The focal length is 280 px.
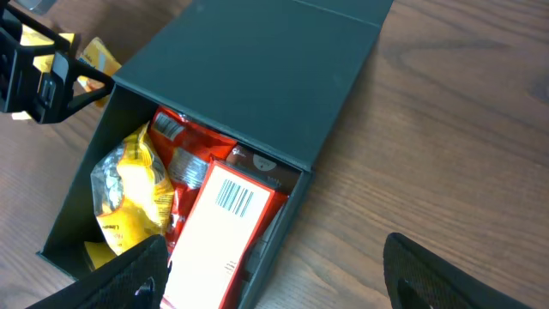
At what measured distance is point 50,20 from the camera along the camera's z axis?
0.38 metres

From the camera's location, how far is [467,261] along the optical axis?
0.840ft

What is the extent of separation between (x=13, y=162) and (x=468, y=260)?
557 millimetres

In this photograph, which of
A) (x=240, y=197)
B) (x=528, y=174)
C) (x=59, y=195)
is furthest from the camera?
(x=59, y=195)

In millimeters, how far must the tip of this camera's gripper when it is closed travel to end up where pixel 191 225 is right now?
156

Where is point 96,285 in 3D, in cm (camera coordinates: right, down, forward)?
(-4.1, 3.1, 6.5)

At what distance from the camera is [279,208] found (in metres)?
0.23

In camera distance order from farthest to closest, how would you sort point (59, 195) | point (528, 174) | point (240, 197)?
1. point (59, 195)
2. point (528, 174)
3. point (240, 197)

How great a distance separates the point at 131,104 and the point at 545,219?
404mm

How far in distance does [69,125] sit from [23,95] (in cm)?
12.6

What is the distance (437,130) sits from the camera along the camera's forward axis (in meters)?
0.27

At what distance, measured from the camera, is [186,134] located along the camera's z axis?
0.945ft

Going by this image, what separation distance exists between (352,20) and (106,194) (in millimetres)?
299

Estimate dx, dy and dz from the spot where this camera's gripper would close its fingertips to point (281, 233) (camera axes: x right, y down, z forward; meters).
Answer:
(0.009, 0.037, 0.153)

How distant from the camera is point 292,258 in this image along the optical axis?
0.950 feet

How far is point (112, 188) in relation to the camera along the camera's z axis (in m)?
0.25

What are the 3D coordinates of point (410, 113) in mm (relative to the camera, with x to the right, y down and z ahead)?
(139, -39, 277)

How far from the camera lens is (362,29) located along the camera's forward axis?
0.949 feet

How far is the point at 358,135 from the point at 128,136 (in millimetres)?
242

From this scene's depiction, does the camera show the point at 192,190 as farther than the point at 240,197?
Yes

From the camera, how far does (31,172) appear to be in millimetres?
369

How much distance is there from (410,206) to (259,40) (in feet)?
0.73

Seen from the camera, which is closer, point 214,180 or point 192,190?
point 214,180

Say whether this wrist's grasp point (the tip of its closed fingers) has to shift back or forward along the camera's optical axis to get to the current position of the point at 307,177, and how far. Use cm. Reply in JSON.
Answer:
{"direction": "forward", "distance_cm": 13.9}

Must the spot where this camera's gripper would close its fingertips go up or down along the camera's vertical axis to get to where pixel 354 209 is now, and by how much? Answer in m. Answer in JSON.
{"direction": "down", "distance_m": 0.022}

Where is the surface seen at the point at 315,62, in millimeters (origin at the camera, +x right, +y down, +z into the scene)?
(42, -87, 268)

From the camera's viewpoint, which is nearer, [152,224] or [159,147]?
[152,224]
